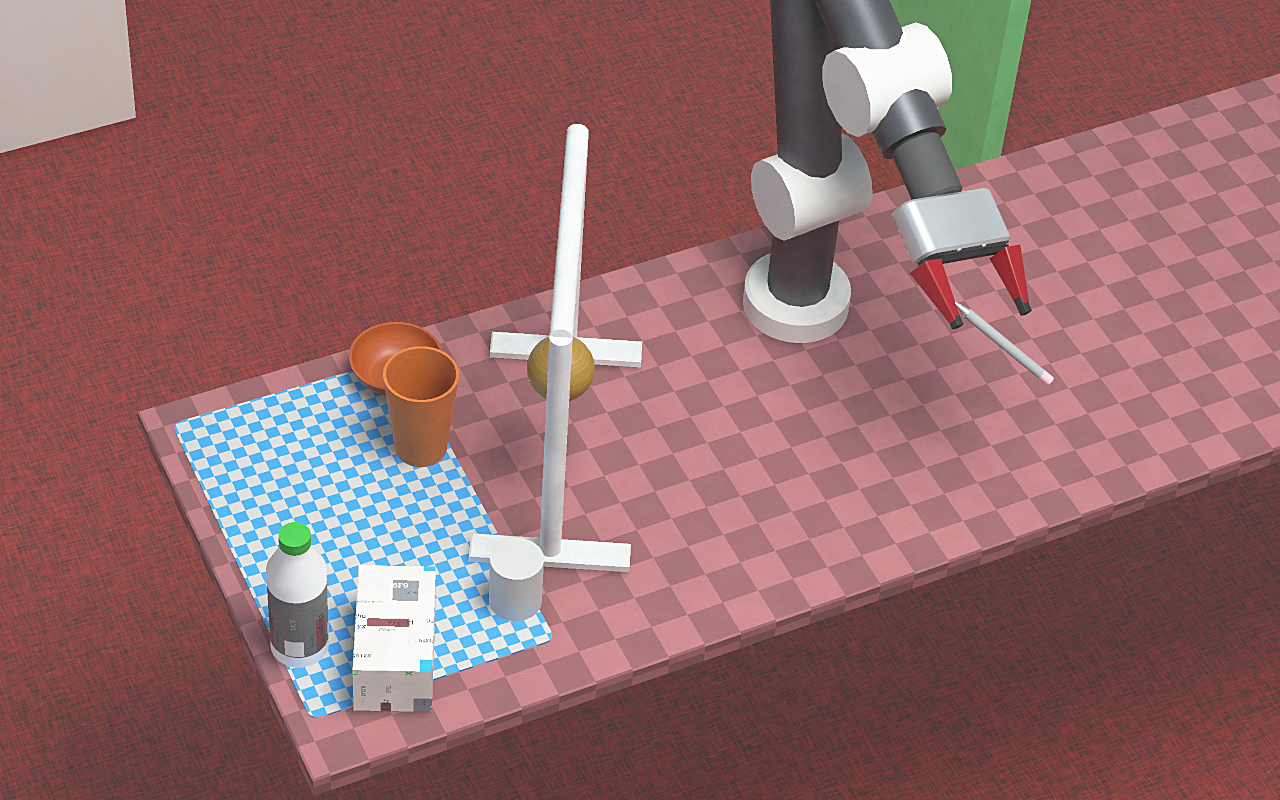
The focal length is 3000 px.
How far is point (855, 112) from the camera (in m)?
2.916
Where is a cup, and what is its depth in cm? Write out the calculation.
Position in the image: (421, 403)
Edges: (421, 346), (421, 466)
Span in the image = 466 - 346 = 120 px
Actual span ≈ 12.4 cm
Depth = focal length * actual span / span in the image = 3000 * 12.4 / 120 = 310.0 cm
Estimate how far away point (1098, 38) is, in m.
4.804
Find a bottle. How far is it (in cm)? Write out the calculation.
Position in the image: (297, 599)
Edges: (267, 595), (326, 593)
Span in the image = sqrt((326 - 267)^2 + (595 - 593)^2) = 59 px
Actual span ≈ 5.5 cm
Depth = focal length * actual span / span in the image = 3000 * 5.5 / 59 = 279.7 cm
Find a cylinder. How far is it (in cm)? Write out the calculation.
Position in the image: (516, 579)
Edges: (514, 620), (517, 538)
Span in the image = sqrt((517 - 514)^2 + (620 - 538)^2) = 82 px
Actual span ≈ 8.1 cm
Depth = focal length * actual span / span in the image = 3000 * 8.1 / 82 = 296.3 cm
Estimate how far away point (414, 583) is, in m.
2.881
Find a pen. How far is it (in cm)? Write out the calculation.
Position in the image: (1005, 344)
Edges: (956, 303), (1051, 382)
Span in the image = sqrt((1051 - 956)^2 + (382 - 303)^2) = 124 px
Actual span ≈ 12.2 cm
Depth = focal length * actual span / span in the image = 3000 * 12.2 / 124 = 295.2 cm
